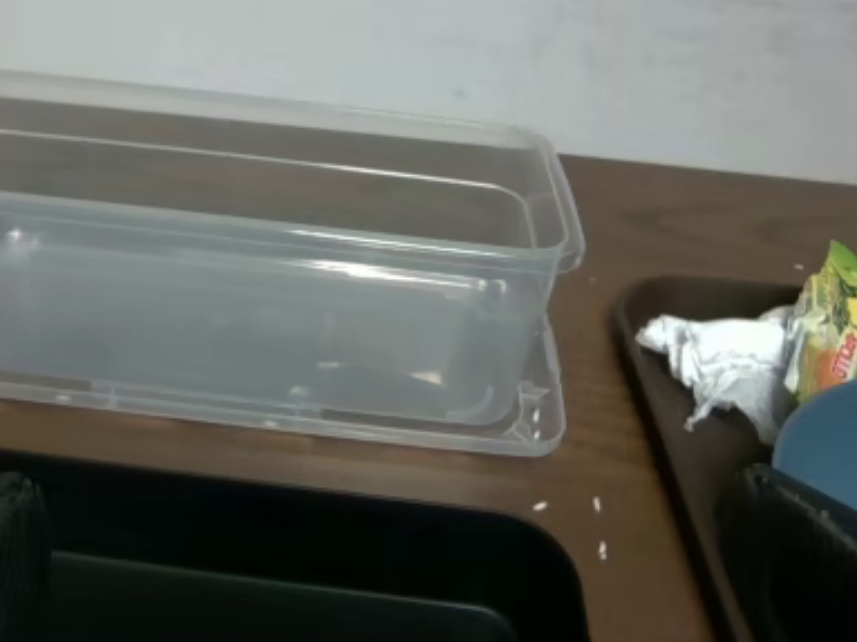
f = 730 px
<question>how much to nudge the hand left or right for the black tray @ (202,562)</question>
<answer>left 63 mm</answer>
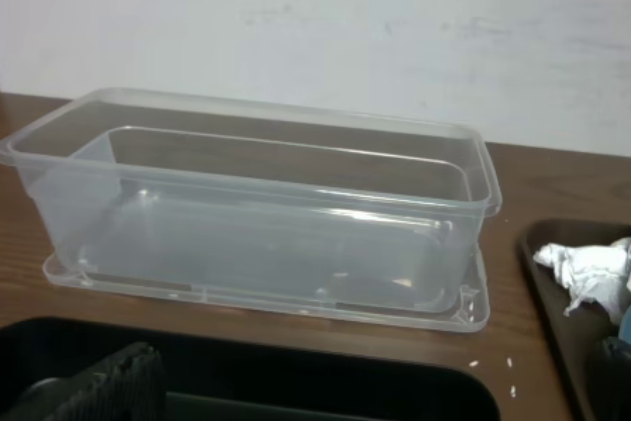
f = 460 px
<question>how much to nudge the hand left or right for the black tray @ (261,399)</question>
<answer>left 63 mm</answer>
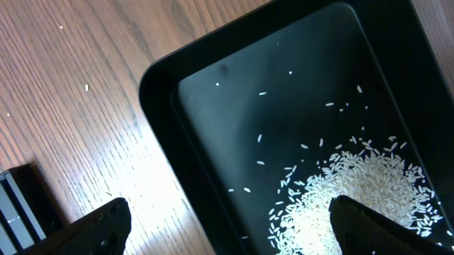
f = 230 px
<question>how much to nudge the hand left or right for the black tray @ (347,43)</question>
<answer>right 95 mm</answer>
